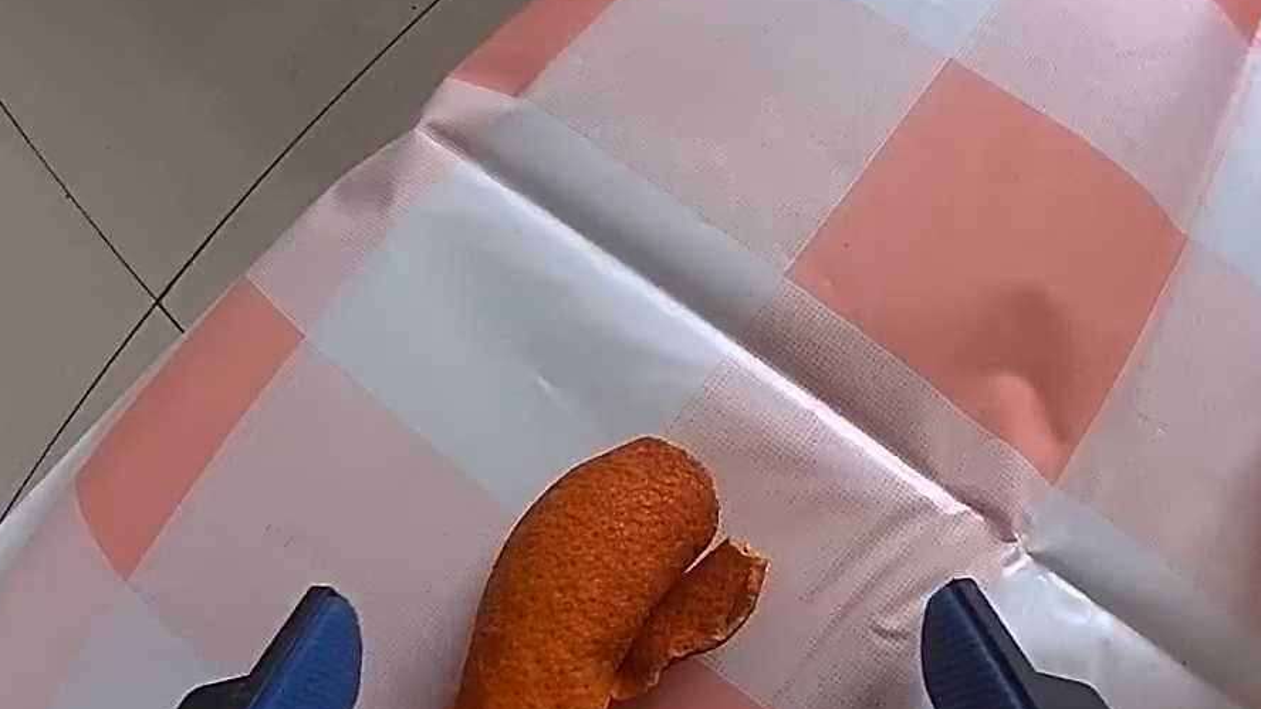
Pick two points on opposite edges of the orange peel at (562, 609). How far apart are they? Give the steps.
Actual size ≈ 2.7 cm
Edges: (494, 562), (659, 676)
Apparent size = √((659 - 494)² + (676 - 562)²) = 201 px
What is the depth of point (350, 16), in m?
0.48
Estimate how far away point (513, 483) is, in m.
0.13
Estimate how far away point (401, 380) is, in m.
0.14
